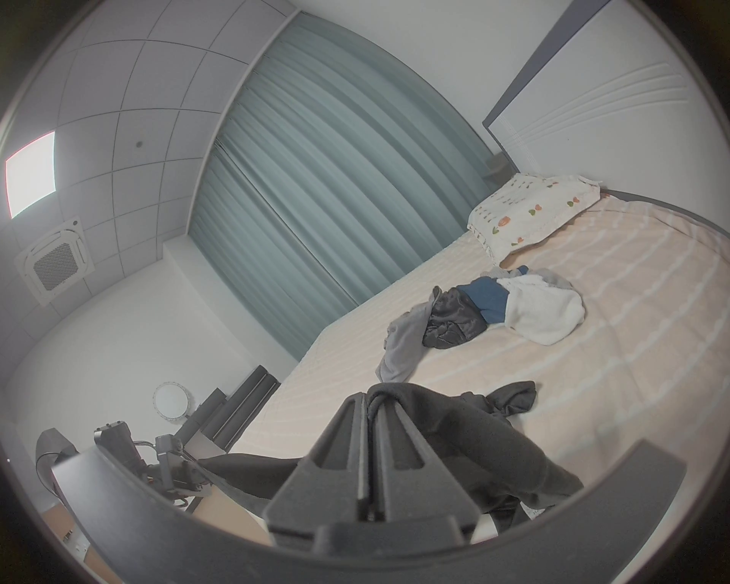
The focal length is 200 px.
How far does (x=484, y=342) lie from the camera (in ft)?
1.31

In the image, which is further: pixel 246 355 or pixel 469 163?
pixel 246 355

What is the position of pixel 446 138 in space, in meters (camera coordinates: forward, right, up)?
(1.104, 0.582, 1.078)

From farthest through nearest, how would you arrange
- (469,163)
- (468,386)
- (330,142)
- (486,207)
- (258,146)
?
(258,146) > (330,142) > (469,163) > (486,207) > (468,386)

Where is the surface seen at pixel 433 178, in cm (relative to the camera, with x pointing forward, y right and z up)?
(126.6, 50.2, 82.7)

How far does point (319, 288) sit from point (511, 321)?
6.258ft

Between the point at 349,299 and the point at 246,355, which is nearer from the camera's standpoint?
the point at 349,299

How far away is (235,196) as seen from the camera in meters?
1.85

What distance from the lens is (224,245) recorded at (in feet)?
7.41

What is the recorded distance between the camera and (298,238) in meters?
1.85

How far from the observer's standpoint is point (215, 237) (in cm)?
224.6

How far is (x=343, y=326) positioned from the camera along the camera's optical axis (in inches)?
56.92

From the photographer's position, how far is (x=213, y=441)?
5.138 feet

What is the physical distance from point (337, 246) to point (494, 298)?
5.097 ft

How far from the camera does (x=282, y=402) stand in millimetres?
1003

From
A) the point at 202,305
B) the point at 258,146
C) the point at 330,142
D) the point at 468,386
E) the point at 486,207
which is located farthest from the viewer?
the point at 202,305

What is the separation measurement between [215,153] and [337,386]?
2743 mm

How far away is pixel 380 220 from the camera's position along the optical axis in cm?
153.5

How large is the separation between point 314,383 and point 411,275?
860mm

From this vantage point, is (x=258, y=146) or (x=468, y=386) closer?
(x=468, y=386)

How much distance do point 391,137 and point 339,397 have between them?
163.2cm

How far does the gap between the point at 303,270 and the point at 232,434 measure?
7.038 ft

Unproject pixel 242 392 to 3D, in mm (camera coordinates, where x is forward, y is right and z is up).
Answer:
(2126, -1583, -1300)
